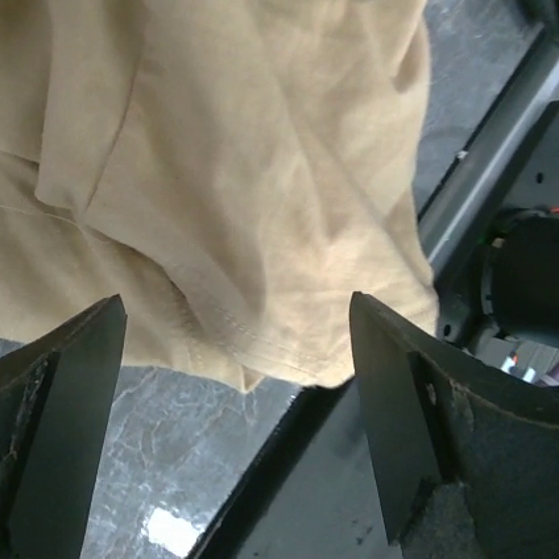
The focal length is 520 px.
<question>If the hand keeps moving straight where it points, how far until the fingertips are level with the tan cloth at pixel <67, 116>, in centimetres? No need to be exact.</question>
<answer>4 cm</answer>
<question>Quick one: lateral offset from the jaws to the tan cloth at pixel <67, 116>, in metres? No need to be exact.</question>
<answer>0.05 m to the left</answer>
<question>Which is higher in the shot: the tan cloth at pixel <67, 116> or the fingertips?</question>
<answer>the tan cloth at pixel <67, 116></answer>
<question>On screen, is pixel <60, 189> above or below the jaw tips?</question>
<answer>above</answer>
